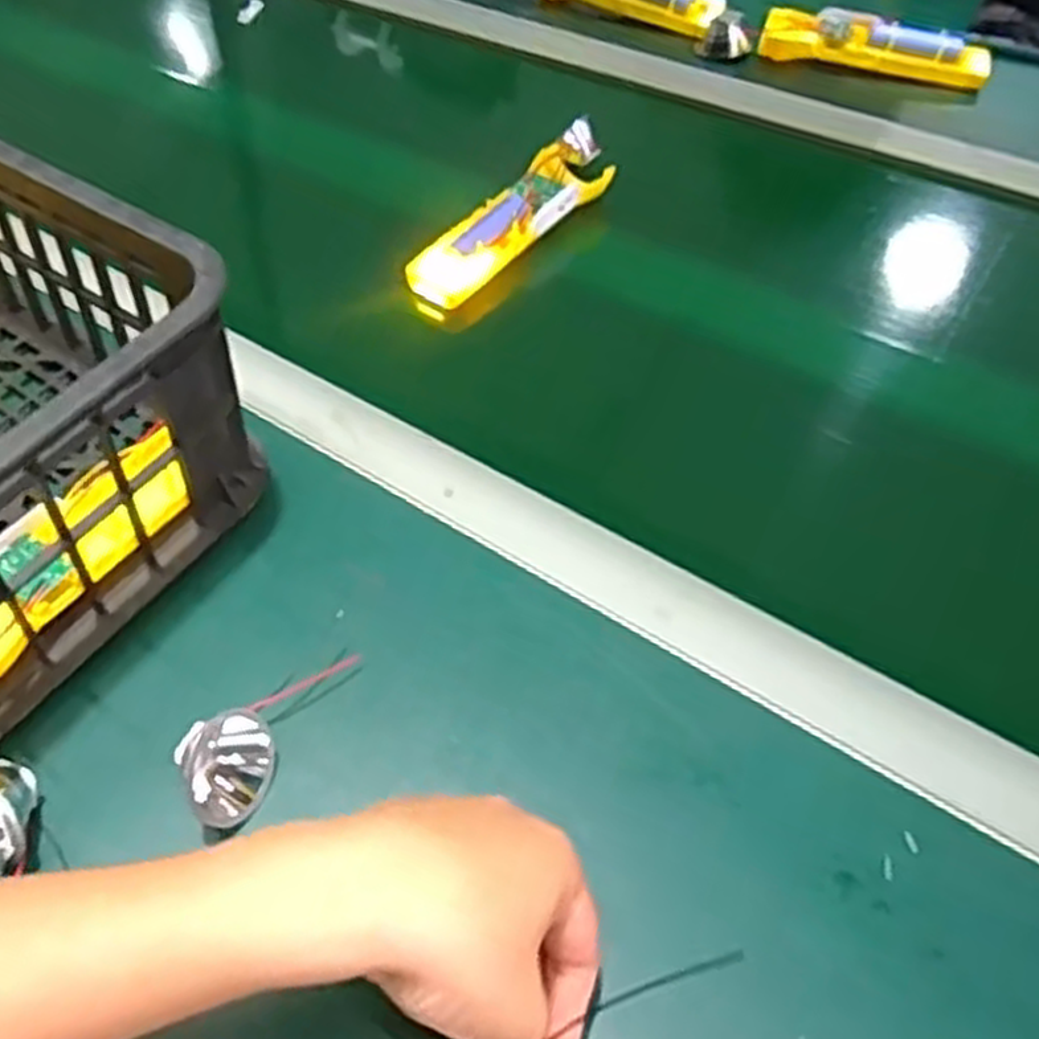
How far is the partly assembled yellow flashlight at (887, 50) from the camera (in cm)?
78.5
